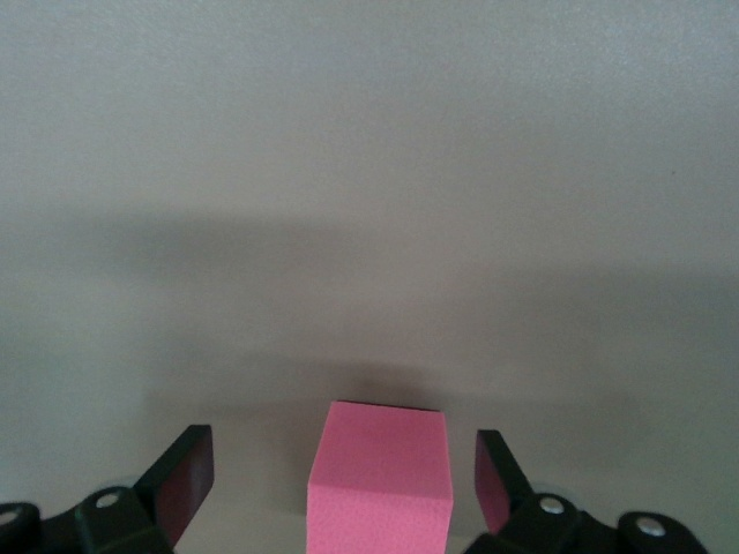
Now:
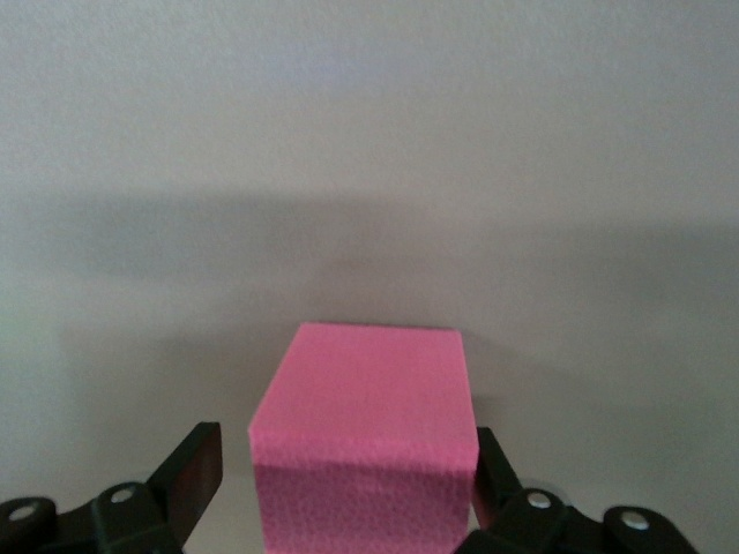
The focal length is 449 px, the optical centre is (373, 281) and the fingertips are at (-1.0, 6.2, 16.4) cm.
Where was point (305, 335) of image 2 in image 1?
[336, 412]
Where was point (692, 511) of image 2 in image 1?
out of view
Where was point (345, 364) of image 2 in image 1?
[366, 438]
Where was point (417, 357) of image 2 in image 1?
[414, 431]
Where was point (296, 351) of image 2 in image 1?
[331, 424]
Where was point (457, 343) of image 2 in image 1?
[441, 422]
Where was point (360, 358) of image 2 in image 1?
[375, 433]
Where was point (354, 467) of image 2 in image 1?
[374, 515]
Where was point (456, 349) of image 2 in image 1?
[440, 427]
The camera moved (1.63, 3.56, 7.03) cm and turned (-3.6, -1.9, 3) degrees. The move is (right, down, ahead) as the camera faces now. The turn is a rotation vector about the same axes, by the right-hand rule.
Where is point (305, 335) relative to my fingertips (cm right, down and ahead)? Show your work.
Match in image 1: (336, 412)
Lens distortion: small
Corrected for the turn = (336, 412) rotated by (3.6, 1.9, -3) degrees = (357, 383)
Shift in x = 357 − 305 = 52 px
Pixels from centre = 357 − 373 = -16 px
Depth = (focal length × move right − pixels from centre × move ahead) / shift = (449 × 1.63 − (-16) × 7.03) / 52 = (731.87 − (-112.48)) / 52 = 844.35 / 52 = 16.2 cm
Right of the camera = (x − centre x) × depth / focal length = (305 − 373) × 16.2 / 449 = -2.5 cm
Down from the camera = (y − centre y) × depth / focal length = (335 − 281) × 16.2 / 449 = 1.9 cm
From the fingertips = (right, down, depth) − fingertips = (-2.5, 1.9, 16.2) − (-1.0, 6.2, 16.4) = (-1.5, -4.3, -0.2) cm
Between the fingers? no
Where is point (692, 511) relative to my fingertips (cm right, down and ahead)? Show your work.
Match in image 1: out of view, so can't triangulate
Depth ≈ 19.0 cm
Right of the camera = (x − centre x) × depth / focal length = (692 − 373) × 19.0 / 449 = 13.5 cm
Down from the camera = (y − centre y) × depth / focal length = (511 − 281) × 19.0 / 449 = 9.7 cm
From the fingertips = (right, down, depth) − fingertips = (13.5, 9.7, 19.0) − (-1.0, 6.2, 16.4) = (14.5, 3.5, 2.6) cm
Between the fingers? no
